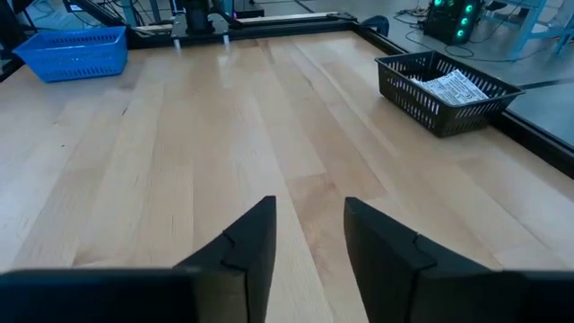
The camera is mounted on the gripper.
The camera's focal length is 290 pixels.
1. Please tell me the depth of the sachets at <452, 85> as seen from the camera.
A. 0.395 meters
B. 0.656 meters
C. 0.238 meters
A. 0.395 meters
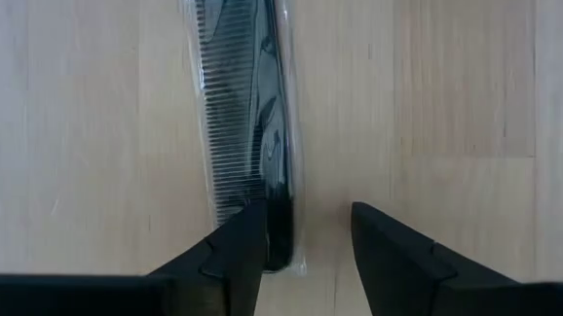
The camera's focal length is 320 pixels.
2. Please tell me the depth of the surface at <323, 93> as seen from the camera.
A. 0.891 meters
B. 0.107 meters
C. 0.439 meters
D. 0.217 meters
B. 0.107 meters
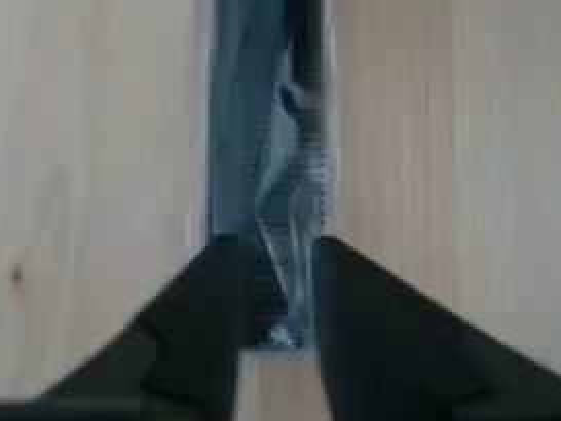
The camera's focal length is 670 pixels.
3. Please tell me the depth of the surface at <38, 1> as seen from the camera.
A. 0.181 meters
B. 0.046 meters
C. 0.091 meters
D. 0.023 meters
A. 0.181 meters
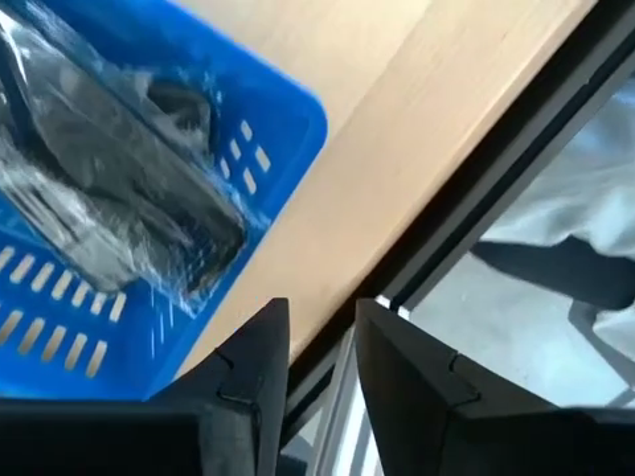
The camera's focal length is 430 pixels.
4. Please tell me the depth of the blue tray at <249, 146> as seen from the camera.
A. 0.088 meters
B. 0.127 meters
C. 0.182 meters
B. 0.127 meters
